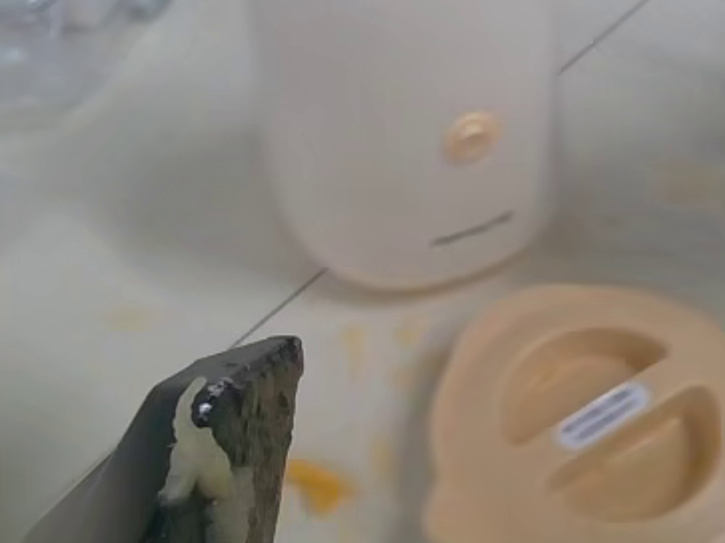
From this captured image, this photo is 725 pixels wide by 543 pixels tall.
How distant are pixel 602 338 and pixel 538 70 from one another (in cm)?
10.4

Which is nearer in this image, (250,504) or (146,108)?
(250,504)

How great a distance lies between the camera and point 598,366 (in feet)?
0.92

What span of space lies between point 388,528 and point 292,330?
10.3 cm

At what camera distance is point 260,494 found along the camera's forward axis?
8.3cm

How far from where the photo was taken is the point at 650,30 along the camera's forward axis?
45.3cm

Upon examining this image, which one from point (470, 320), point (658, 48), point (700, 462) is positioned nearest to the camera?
point (700, 462)

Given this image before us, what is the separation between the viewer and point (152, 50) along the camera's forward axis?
1.601 feet

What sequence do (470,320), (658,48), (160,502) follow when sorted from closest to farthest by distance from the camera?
(160,502) < (470,320) < (658,48)

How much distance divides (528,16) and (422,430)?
0.510ft

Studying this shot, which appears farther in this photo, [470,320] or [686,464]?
[470,320]

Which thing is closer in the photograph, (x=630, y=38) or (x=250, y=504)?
(x=250, y=504)

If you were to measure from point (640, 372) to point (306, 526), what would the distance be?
130 millimetres

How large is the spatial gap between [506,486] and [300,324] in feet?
0.41

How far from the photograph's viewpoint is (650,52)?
0.44m

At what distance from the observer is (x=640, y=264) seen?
13.29 inches

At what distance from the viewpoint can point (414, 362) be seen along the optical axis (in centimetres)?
31.4

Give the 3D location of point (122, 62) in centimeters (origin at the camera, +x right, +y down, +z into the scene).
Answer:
(-13.8, -12.2, 48.3)

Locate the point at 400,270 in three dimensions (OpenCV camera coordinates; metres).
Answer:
(0.016, 0.000, 0.326)

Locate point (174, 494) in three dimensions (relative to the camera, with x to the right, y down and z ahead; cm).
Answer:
(-1.5, 1.8, 6.4)

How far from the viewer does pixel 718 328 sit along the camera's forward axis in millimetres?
280

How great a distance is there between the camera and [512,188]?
31.3 cm
